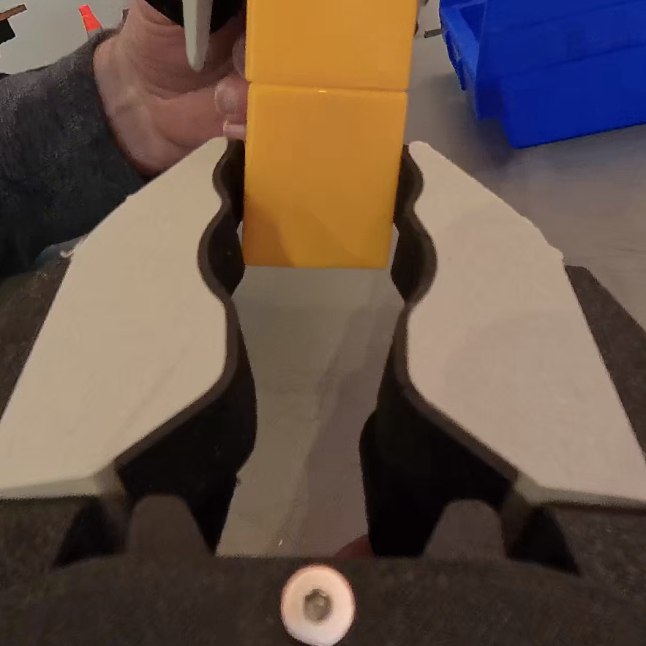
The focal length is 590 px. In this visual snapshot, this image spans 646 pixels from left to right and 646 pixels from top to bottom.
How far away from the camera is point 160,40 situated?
22.3 centimetres

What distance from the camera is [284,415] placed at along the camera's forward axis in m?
0.25

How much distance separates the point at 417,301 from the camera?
0.09 m

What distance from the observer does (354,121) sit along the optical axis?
0.11m

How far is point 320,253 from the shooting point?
12.4 centimetres

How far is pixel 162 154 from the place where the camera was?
285mm
